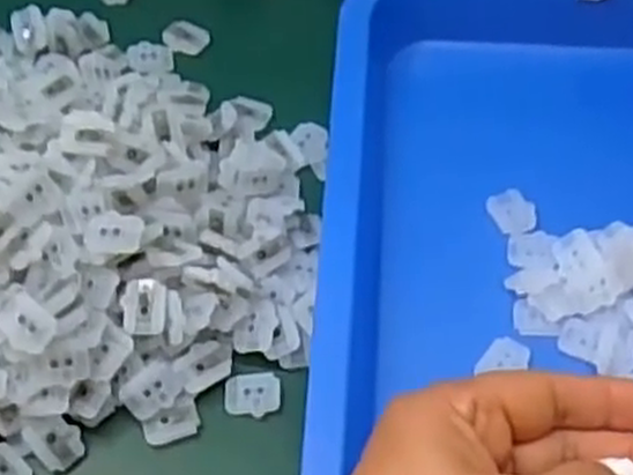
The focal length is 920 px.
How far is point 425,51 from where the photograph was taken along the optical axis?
464 mm

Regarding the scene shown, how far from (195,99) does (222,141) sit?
27 millimetres

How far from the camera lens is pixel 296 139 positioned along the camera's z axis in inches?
17.01

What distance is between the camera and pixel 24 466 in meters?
0.339

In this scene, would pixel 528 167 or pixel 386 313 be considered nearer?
pixel 386 313

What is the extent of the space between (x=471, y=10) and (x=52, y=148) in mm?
211

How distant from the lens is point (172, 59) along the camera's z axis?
18.60 inches

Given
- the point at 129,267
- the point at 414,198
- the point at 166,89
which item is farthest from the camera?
the point at 414,198

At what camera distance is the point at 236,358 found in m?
0.364

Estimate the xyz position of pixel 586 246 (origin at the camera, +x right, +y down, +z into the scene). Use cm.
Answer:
(11.0, 0.4, 37.4)

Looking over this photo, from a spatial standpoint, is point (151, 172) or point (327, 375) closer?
point (327, 375)

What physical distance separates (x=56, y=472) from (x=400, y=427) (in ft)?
0.491

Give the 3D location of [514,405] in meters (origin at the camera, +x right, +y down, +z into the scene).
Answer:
(0.060, 0.050, 0.272)

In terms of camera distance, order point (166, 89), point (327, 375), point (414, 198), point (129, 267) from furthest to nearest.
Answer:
1. point (414, 198)
2. point (166, 89)
3. point (129, 267)
4. point (327, 375)

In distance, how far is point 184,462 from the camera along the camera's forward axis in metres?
0.343

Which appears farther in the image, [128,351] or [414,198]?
[414,198]

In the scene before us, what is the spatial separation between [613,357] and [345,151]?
137 millimetres

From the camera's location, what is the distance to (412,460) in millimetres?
246

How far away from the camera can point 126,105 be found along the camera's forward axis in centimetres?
41.1

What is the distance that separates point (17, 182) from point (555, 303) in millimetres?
213

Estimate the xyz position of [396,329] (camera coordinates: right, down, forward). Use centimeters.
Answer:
(3.3, 3.8, 37.5)

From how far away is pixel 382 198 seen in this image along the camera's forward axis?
41.2cm
